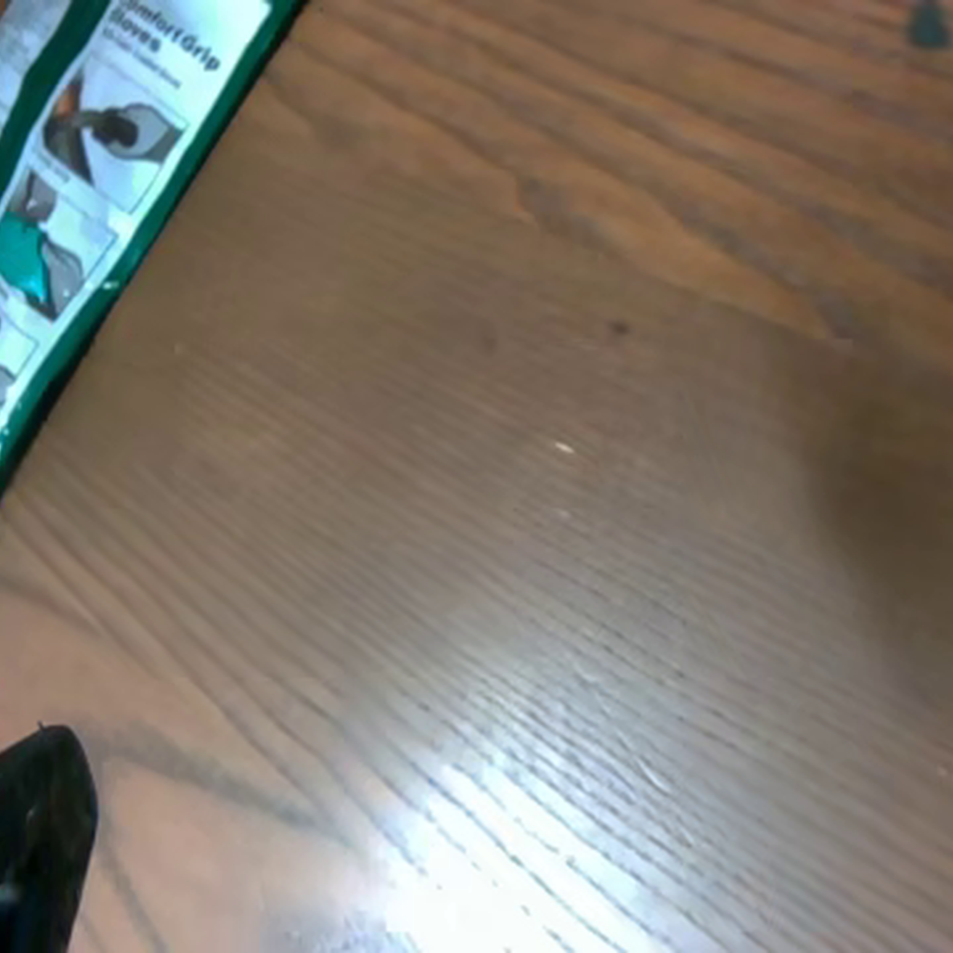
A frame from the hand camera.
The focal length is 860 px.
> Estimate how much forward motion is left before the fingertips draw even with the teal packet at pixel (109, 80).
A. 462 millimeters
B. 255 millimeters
B
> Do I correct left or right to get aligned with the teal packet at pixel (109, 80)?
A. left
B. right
A
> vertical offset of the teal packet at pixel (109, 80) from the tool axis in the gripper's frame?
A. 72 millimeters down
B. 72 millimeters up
B
